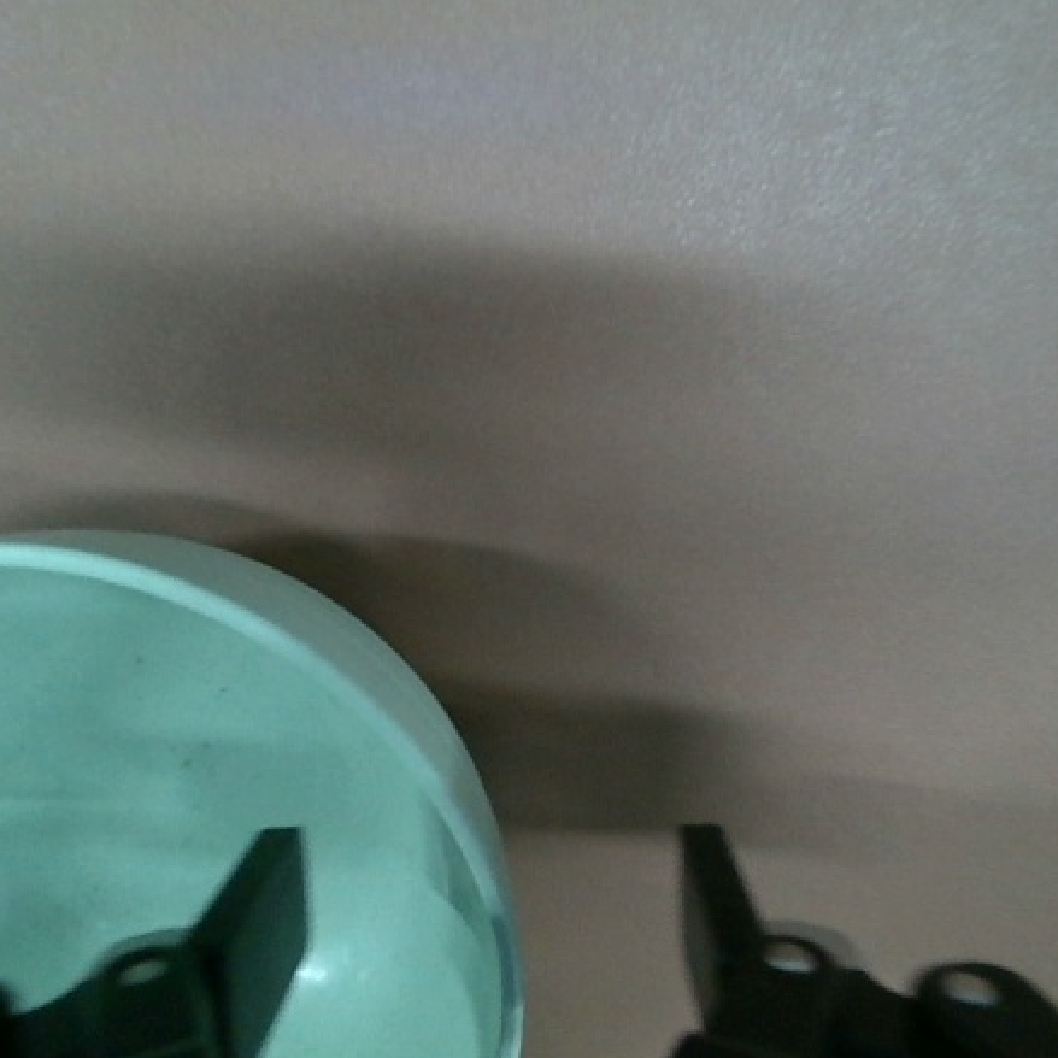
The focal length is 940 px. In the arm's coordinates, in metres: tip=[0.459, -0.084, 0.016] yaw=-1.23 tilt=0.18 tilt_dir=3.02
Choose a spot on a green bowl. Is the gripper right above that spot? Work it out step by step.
Green bowl: pixel (49, 729)
Going straight down, the gripper lands at: (493, 861)
Offset right in the picture ≈ -0.088 m
Offset up in the picture ≈ 0.015 m
Picture right, in the arm's axes = (cos(yaw), sin(yaw)) = (cos(-1.23), sin(-1.23)) = (0.334, -0.942)
Picture up, in the arm's axes = (-sin(yaw), cos(yaw)) = (0.942, 0.334)
Move = offset right * picture right + offset up * picture up = -0.088 * (0.334, -0.942) + 0.015 * (0.942, 0.334) = (-0.015, 0.088) m
Goal = tip + move = (0.459, -0.084) + (-0.015, 0.088) = (0.444, 0.004) m
Length of the move = sqrt((-0.015)^2 + 0.088^2) = 0.089 m
Lined up (within 0.02 m)? 0.089 >= 0.02, so no
